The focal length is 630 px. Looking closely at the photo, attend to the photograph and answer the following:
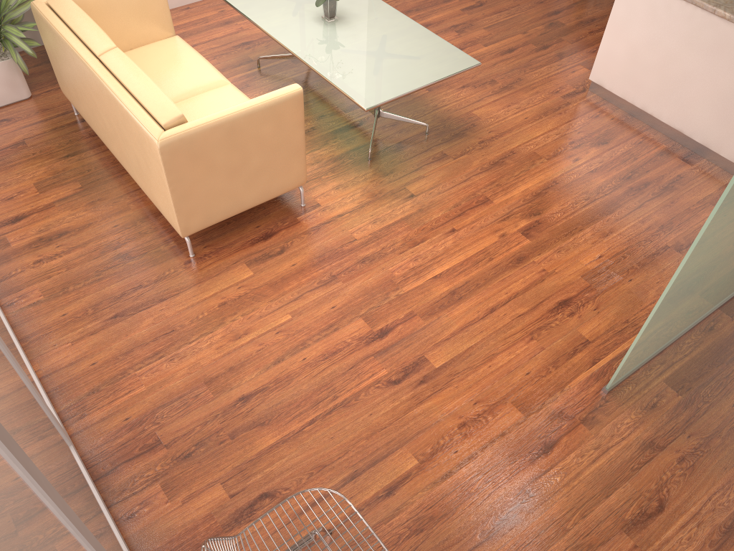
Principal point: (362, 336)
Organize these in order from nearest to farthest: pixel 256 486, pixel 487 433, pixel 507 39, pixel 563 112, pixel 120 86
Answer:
pixel 256 486 < pixel 487 433 < pixel 120 86 < pixel 563 112 < pixel 507 39

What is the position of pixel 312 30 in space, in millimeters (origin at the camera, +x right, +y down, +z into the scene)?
(-338, -2068, 4272)

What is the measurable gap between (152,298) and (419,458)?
1722 millimetres

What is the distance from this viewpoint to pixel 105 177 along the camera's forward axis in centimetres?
413

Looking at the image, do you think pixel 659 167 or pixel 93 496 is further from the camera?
pixel 659 167

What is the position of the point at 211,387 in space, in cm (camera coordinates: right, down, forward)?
(-76, 25, 316)

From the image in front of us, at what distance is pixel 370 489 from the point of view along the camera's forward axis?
9.35 feet

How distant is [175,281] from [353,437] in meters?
1.41

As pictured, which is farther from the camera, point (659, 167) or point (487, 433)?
point (659, 167)

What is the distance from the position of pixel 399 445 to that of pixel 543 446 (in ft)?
2.26

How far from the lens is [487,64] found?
5.16m

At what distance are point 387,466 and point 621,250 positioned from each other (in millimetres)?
2064

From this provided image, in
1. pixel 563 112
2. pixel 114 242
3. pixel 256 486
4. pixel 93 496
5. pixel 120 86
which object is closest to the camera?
pixel 93 496

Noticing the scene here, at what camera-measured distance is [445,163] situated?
4335 millimetres

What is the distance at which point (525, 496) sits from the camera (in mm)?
2851

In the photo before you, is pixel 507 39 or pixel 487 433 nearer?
pixel 487 433

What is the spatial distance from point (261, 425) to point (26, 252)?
186 cm

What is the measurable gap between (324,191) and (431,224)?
0.74 m

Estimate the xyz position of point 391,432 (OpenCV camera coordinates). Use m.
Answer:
(0.14, 0.46, 3.03)

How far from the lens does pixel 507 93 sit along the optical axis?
4.90 meters

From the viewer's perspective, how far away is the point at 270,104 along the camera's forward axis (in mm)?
3339

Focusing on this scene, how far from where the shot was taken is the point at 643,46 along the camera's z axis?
4419 mm

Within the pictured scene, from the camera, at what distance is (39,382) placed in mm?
3025
